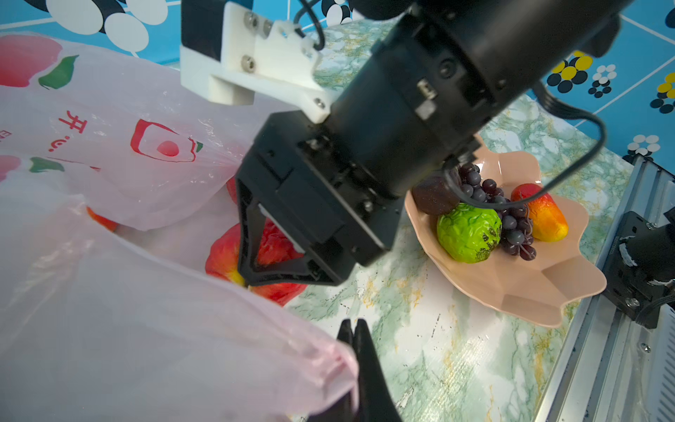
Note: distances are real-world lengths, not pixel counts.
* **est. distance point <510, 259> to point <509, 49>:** 13 inches.
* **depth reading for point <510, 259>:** 13 inches.
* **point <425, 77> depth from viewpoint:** 3 inches.
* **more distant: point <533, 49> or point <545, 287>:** Point <545, 287>.
